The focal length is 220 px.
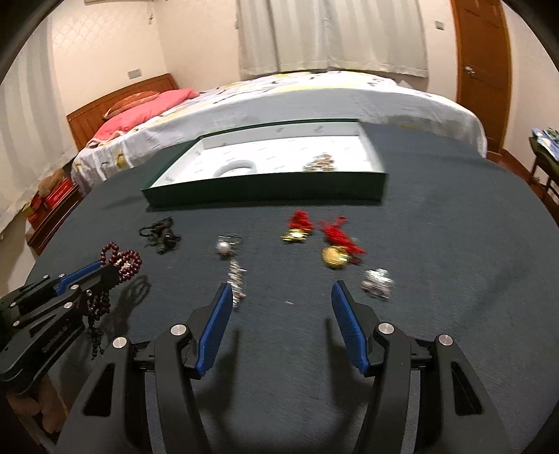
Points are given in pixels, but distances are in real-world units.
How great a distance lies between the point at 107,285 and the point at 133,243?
0.405 ft

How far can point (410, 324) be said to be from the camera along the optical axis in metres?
0.121

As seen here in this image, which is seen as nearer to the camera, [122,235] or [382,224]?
[382,224]

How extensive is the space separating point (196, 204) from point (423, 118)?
0.586 metres

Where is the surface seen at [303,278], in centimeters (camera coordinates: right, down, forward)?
(1.6, 3.5, 16.6)

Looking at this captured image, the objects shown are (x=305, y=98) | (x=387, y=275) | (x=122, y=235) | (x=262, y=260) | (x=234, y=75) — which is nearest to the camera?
(x=387, y=275)

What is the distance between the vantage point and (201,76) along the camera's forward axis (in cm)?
164.4

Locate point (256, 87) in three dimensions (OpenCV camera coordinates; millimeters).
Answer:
(-126, -710, 859)

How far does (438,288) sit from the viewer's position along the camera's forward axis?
0.134m

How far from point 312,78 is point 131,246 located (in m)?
1.110

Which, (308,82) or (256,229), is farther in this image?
(308,82)

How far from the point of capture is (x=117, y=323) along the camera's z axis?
152 millimetres

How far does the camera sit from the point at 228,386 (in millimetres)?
112

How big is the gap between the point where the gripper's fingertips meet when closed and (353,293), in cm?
5.6

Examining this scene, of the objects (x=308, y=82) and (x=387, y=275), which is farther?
(x=308, y=82)

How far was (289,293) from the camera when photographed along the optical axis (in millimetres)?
159

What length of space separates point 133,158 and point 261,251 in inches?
34.80

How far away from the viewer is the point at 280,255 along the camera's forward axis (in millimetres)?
187

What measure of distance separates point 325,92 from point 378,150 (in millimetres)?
284

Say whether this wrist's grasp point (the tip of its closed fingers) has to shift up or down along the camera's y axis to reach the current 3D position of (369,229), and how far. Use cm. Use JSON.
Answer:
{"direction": "up", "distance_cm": 4.1}

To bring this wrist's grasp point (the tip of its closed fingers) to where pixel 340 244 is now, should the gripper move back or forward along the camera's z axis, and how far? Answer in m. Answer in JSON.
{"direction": "forward", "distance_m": 0.046}

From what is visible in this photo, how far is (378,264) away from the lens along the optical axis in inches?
6.40

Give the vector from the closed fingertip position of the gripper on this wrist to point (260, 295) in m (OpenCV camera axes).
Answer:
(-0.018, 0.011, 0.032)

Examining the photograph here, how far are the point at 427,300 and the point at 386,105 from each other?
520mm

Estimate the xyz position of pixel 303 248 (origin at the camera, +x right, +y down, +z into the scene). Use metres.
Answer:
(0.018, 0.013, 0.189)

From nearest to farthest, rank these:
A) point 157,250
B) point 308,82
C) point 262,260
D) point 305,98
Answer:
point 262,260, point 157,250, point 305,98, point 308,82

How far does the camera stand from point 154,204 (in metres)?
0.282
